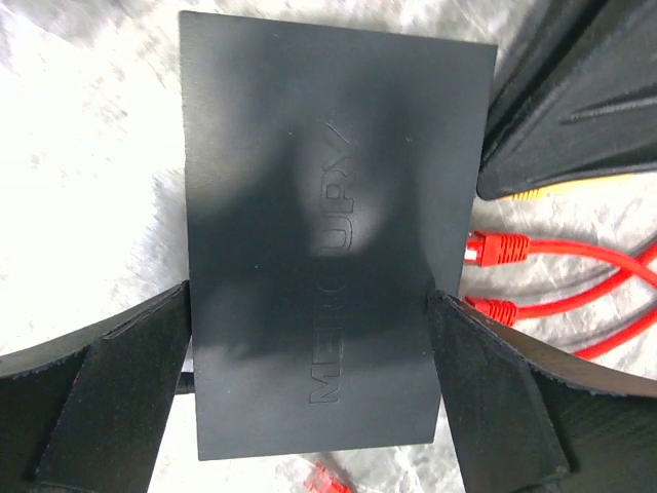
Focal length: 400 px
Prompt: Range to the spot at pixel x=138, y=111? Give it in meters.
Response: 0.143 m.

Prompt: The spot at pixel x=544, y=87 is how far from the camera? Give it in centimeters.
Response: 12.5 cm.

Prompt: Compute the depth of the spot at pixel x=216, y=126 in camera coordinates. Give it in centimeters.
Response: 12.4 cm.

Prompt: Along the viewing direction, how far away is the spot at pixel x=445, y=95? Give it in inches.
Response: 5.2 in.

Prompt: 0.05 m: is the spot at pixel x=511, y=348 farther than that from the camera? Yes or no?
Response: Yes.

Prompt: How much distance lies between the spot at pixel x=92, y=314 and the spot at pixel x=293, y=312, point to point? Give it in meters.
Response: 0.083 m.

